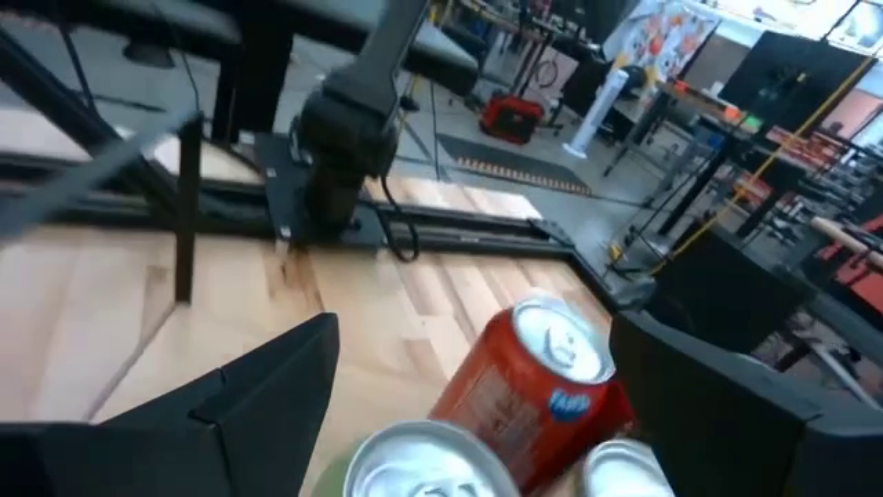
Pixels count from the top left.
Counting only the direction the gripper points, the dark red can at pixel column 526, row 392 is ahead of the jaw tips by 7 cm.
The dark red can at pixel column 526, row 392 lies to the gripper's right.
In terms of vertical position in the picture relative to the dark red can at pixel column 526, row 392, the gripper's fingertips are further up.
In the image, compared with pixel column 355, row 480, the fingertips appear higher.
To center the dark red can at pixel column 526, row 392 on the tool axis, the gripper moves 3 cm to the right and 7 cm down.
